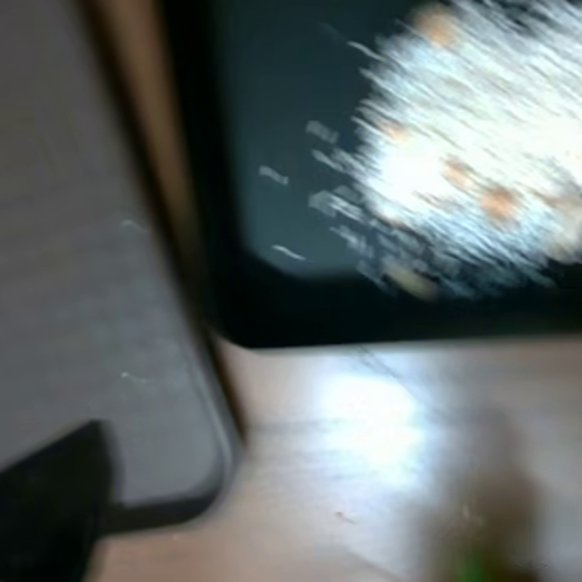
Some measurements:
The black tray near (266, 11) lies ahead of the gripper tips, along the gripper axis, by 0.200 m.
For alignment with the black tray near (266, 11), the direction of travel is left.
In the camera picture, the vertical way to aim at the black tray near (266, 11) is up.
